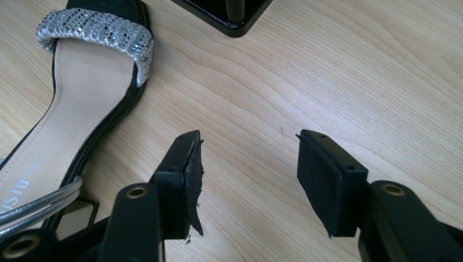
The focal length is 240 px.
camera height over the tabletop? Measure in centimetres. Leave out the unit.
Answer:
19.2
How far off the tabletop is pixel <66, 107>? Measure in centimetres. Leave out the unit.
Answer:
2.5
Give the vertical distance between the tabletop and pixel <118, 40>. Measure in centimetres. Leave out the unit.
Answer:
4.3
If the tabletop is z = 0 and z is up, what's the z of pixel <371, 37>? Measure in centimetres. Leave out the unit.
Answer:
0.0
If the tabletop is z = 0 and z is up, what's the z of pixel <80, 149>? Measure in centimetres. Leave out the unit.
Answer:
3.6
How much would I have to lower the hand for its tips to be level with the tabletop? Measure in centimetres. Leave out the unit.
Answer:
8.0
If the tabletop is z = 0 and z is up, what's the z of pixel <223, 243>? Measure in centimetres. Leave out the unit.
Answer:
0.0
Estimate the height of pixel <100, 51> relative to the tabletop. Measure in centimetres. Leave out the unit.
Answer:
1.7
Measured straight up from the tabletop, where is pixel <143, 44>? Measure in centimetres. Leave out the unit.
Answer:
3.4
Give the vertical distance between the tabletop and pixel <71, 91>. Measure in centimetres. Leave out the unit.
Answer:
1.8
